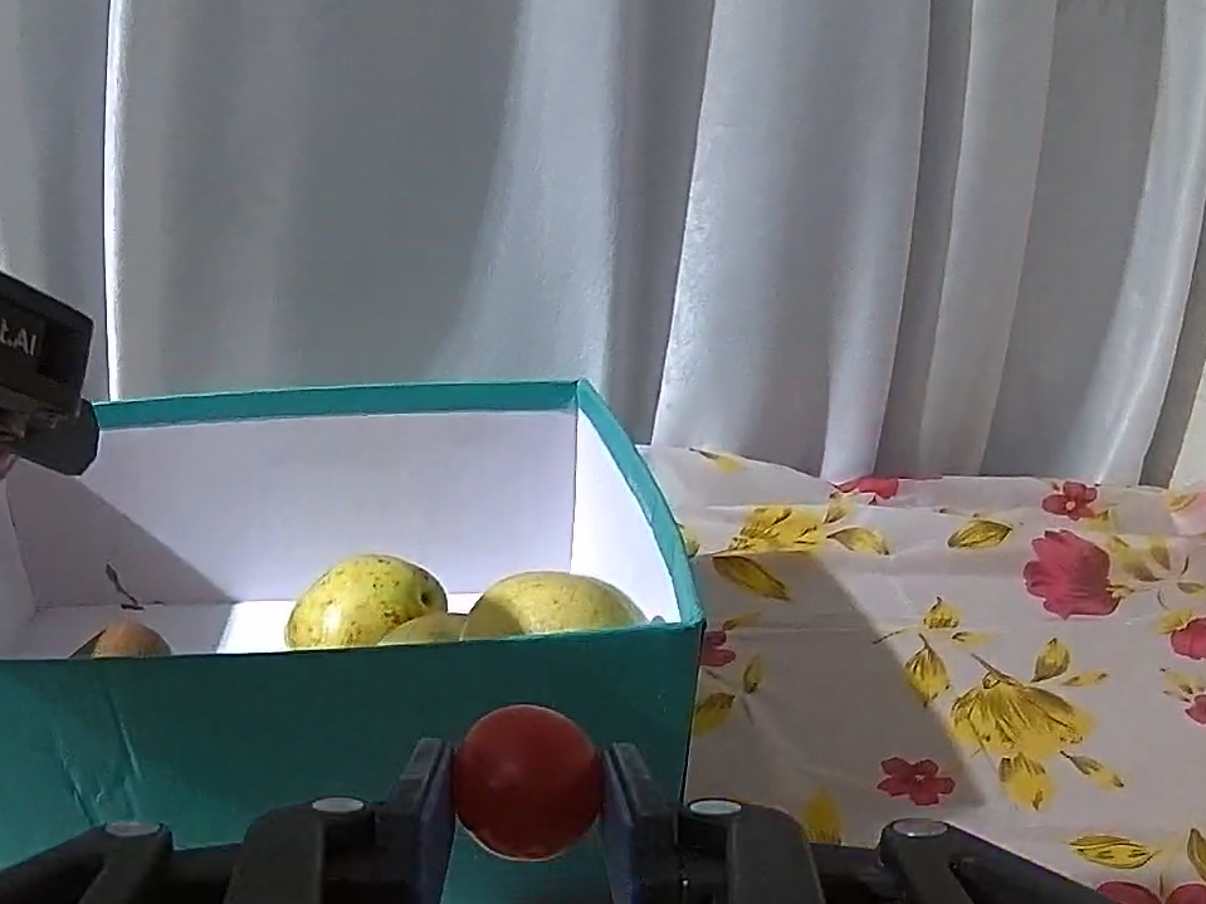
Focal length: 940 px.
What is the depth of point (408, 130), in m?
0.492
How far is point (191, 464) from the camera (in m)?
0.414
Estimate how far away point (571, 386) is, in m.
0.414
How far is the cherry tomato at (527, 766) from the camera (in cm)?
13.3
